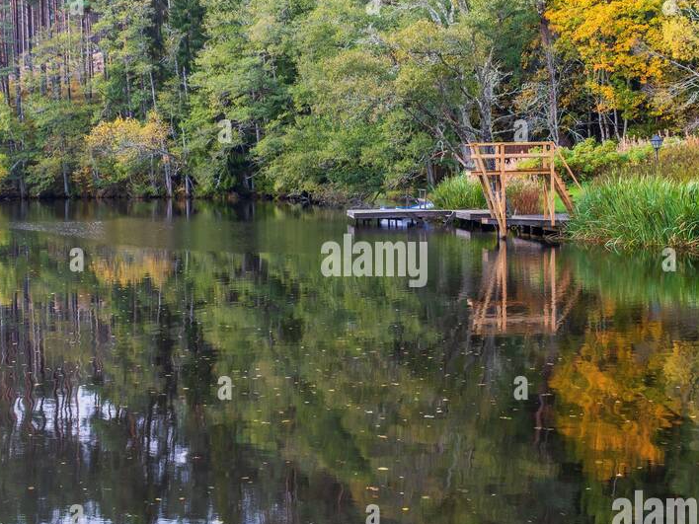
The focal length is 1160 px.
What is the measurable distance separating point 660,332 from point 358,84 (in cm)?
2555

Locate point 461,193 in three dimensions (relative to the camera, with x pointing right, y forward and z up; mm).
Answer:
(3607, 37201, 2184)

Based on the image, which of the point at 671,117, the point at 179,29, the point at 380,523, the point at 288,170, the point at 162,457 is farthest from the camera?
the point at 179,29

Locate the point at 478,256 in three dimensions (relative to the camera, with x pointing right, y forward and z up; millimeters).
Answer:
(2842, 25438, 127)

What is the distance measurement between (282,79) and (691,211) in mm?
31698

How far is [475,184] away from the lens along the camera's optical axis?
36.6m

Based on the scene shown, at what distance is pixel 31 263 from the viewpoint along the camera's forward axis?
24494 mm

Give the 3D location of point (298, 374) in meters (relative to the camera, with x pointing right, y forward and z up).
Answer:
(-0.53, 12.04, -1.18)

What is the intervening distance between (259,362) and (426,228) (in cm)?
2225

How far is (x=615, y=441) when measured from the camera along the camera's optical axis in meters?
9.02

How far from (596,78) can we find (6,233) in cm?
2127

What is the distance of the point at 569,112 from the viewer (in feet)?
145

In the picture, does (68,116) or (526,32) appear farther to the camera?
(68,116)

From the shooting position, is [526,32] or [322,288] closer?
[322,288]

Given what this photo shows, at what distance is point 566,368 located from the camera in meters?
12.1

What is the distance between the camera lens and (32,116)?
204 feet

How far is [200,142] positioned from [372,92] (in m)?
18.5

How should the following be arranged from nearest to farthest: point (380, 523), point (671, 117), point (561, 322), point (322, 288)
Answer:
point (380, 523) < point (561, 322) < point (322, 288) < point (671, 117)

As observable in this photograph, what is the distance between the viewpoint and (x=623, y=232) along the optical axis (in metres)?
27.1

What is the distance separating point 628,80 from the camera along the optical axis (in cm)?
4127

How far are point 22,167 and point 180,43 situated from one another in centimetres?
1156

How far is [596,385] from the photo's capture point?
36.6 feet

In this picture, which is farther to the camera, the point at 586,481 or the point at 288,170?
the point at 288,170
